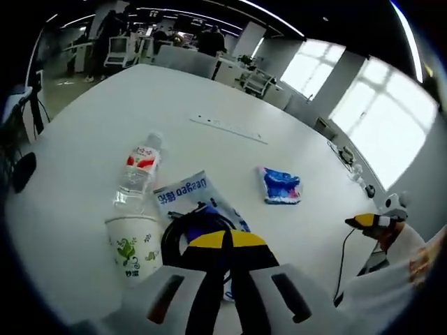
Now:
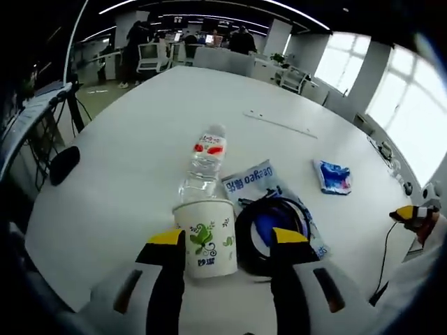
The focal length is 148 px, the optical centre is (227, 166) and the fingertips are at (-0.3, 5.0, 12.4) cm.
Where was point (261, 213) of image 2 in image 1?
[191, 226]
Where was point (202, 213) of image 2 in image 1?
[125, 229]
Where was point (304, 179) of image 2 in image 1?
[246, 189]
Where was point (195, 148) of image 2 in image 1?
[128, 160]
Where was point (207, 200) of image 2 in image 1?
[130, 217]
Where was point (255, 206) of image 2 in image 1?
[183, 221]
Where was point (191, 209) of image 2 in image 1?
[117, 224]
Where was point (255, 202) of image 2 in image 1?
[184, 216]
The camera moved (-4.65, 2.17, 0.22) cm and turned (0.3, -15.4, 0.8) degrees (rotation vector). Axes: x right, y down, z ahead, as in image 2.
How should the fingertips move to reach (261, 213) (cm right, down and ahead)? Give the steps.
Match in image 1: (191, 226)
Lens distortion: too large to triangulate
Estimated depth ≈ 20.2 cm
Right of the camera ≈ 4.9 cm
Down from the camera ≈ 6.7 cm
From the fingertips = (right, down, depth) - fingertips = (4.9, 6.7, 20.2) - (-0.3, 5.0, 12.4) = (5.2, 1.7, 7.8) cm
Between the fingers? no
